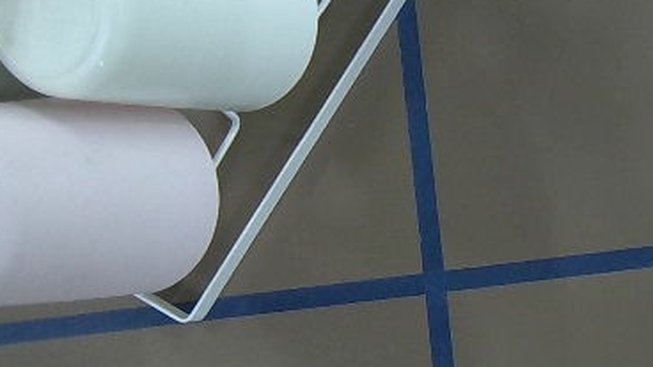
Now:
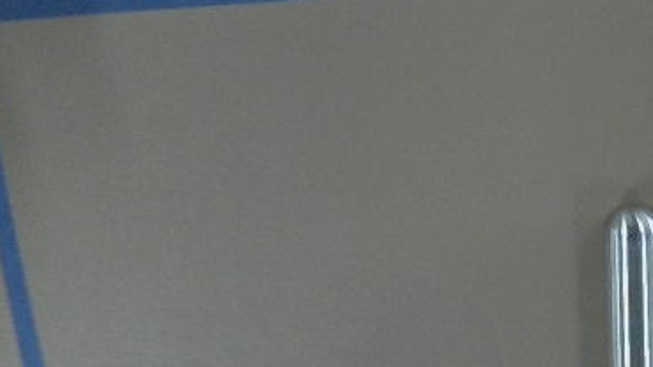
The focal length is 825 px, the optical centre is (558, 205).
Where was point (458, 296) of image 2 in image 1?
out of view
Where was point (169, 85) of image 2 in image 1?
[617, 335]
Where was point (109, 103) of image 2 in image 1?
[562, 354]
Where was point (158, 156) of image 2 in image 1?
out of view
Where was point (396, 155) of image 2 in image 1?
out of view
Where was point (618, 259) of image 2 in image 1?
out of view
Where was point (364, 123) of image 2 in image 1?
out of view
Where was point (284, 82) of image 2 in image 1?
out of view
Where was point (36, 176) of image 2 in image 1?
out of view
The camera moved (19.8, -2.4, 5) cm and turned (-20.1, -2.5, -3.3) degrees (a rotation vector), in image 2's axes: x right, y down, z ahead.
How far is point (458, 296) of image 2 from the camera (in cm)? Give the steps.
In image 1: out of view, so can't triangulate
Depth by eye: about 33.9 cm
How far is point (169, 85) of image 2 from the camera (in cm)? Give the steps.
In image 1: (617, 335)
Lens distortion: small
With the camera's turn undone = (617, 335) rotated by (20.1, 2.5, 3.3) degrees = (655, 47)
Parallax in x = 655 - 169 = 486 px
Pixels from centre = 655 - 558 = 97 px
Depth = (focal length * move right - pixels from centre * move ahead) / parallax = (825 * 19.8 - 97 * 5) / 486 = (16335 - 485) / 486 = 15850 / 486 = 32.6 cm
